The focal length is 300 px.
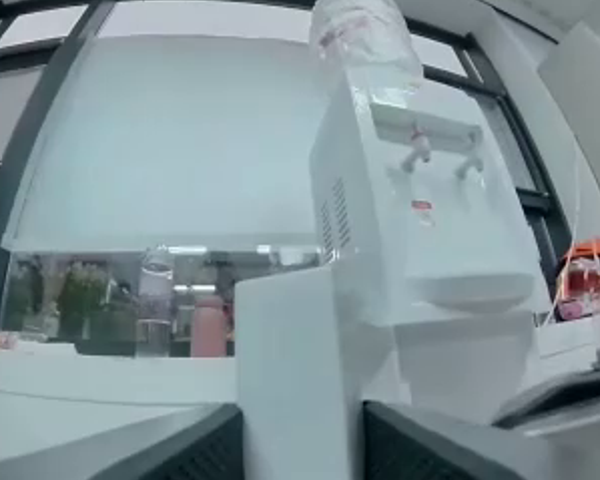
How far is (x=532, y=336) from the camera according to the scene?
413 mm

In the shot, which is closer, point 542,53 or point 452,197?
point 452,197

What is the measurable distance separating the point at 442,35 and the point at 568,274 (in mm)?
1973

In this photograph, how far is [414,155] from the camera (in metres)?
0.449

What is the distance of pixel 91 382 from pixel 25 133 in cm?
114.3

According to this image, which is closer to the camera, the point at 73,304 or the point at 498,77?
the point at 73,304

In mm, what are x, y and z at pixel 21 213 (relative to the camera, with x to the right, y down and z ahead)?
(-1093, -117, 941)

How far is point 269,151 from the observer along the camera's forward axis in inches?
49.28

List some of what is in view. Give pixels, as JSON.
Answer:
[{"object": "water dispenser", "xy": [422, 201]}]

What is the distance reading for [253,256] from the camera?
1066 millimetres

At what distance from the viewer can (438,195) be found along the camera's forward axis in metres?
0.465

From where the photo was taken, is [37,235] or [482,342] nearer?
[482,342]

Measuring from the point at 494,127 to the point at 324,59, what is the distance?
1541mm

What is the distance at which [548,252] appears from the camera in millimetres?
1389

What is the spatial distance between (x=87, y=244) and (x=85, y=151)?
431 mm

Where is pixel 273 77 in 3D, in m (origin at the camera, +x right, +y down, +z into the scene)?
(-0.130, -0.823, 1.435)

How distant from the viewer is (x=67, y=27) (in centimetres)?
145.6

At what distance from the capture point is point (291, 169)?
1.237 meters
